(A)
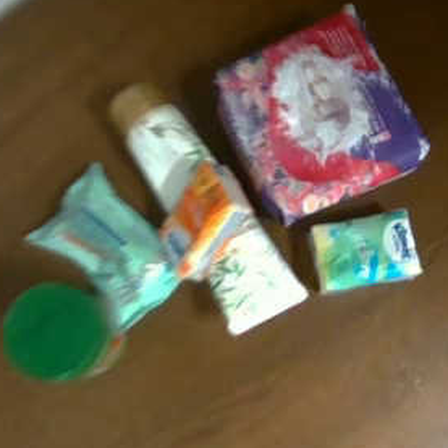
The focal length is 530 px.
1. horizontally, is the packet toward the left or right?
left
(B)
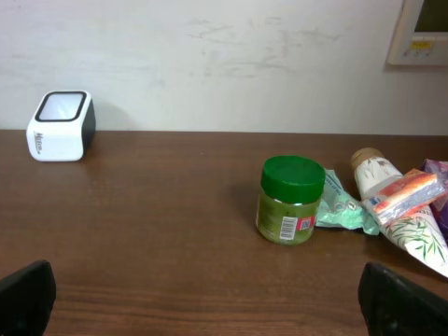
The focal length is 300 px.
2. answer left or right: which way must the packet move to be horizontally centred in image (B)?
left
